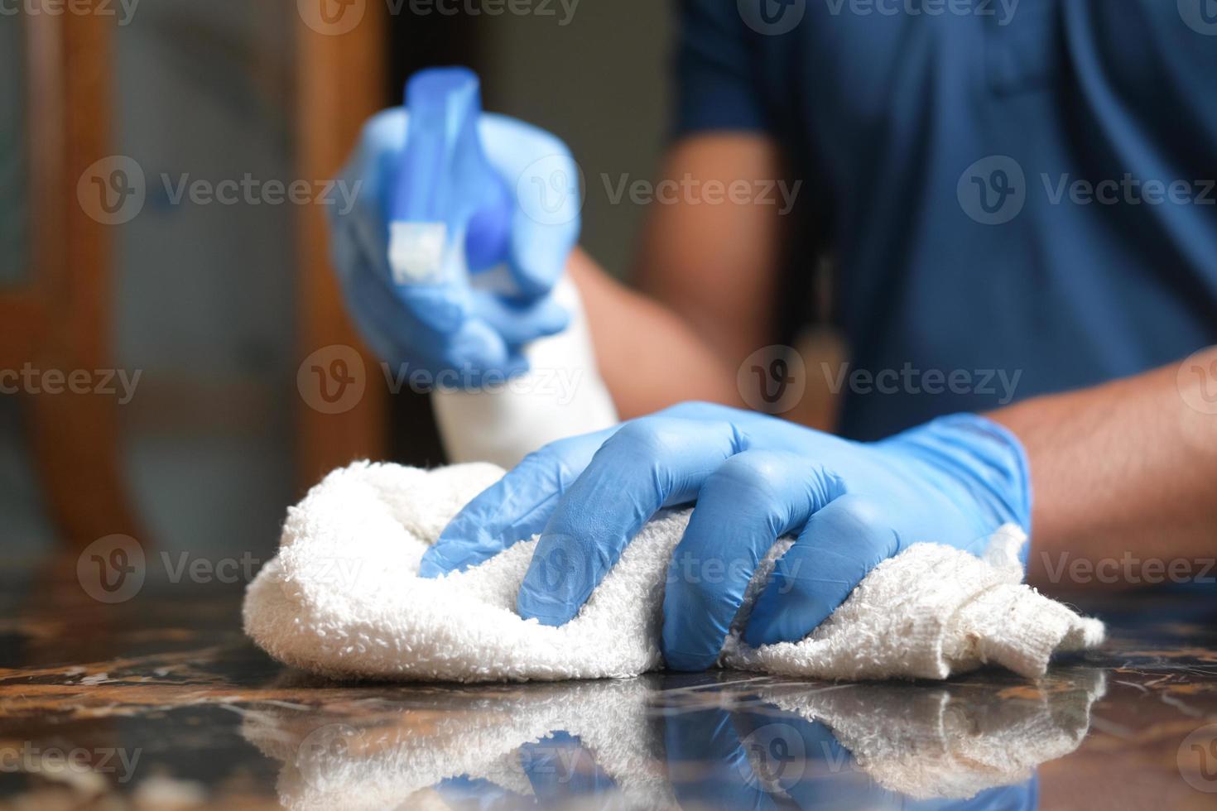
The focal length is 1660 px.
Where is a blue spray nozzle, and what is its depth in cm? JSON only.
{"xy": [450, 167], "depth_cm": 71.5}
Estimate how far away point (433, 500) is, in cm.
55.7
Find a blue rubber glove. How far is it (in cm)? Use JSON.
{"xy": [739, 515], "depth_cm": 52.1}
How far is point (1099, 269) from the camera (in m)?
0.81
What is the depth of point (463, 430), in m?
0.74
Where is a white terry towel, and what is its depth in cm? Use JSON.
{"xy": [616, 632], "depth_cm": 51.3}
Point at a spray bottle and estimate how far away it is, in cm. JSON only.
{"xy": [476, 254], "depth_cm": 74.0}
